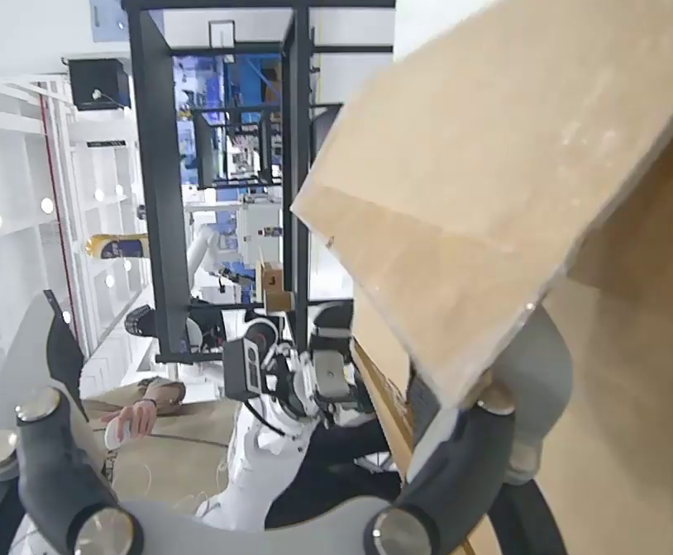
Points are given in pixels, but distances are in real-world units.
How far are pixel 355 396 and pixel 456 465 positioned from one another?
1.266 ft

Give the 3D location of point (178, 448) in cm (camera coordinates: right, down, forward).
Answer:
(-37.1, 41.0, 92.2)

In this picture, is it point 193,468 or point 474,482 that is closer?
point 474,482

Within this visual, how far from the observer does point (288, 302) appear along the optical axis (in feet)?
3.579

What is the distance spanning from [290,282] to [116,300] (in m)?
6.037

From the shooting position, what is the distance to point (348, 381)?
45.7 cm

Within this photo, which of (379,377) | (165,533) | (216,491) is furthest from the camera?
(216,491)

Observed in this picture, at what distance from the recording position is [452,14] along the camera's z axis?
495 mm

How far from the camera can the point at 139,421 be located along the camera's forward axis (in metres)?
0.914

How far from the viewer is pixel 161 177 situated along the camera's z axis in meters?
0.835

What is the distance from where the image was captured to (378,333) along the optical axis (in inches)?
13.21

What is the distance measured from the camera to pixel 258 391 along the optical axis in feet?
1.439

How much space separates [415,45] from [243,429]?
635mm

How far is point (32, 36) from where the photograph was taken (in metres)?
3.052

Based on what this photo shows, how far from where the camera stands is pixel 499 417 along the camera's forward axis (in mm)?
79

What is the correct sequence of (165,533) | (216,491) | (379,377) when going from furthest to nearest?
1. (216,491)
2. (379,377)
3. (165,533)

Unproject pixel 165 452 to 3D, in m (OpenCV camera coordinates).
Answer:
(-0.397, 0.417, 0.913)

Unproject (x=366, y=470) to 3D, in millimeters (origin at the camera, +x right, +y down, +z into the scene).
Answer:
(64, 449, 964)

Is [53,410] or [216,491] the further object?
[216,491]

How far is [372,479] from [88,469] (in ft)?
3.236

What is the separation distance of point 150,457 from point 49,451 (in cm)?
99.8
